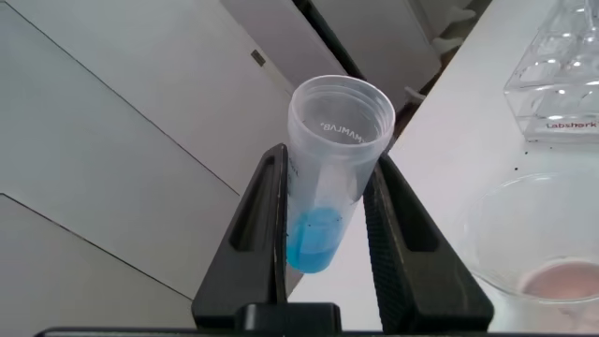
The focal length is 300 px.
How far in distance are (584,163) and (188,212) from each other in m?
1.00

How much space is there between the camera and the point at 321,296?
362 mm

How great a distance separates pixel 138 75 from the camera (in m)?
0.87

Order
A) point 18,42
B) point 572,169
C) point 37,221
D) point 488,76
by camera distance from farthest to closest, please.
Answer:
point 37,221 > point 18,42 > point 488,76 > point 572,169

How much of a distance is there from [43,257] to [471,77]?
43.86 inches

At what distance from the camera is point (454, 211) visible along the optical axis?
0.32 meters

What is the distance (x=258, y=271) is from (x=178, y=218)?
1.04 metres

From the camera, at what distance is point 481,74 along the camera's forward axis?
0.43m

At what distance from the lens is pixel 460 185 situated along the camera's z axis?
0.33 meters

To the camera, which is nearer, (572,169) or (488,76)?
(572,169)

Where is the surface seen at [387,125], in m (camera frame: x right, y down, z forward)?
(0.031, -0.014, 0.101)

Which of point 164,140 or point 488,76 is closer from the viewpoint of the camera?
point 488,76

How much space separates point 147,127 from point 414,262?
101.8 cm

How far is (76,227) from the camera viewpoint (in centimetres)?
89.8

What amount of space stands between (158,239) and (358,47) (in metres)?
1.24

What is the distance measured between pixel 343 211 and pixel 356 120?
1.38 inches

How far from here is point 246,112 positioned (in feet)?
2.97

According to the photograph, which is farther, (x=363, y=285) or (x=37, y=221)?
(x=37, y=221)

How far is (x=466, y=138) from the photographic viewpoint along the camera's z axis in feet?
1.23

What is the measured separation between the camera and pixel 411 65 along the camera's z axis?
5.294 ft

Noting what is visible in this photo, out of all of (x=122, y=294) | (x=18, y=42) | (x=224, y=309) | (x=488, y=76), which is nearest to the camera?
(x=224, y=309)

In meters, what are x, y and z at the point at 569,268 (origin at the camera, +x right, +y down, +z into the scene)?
(0.205, 0.075, 0.224)

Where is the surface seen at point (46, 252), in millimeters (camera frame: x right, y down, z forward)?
(-702, 240, 850)
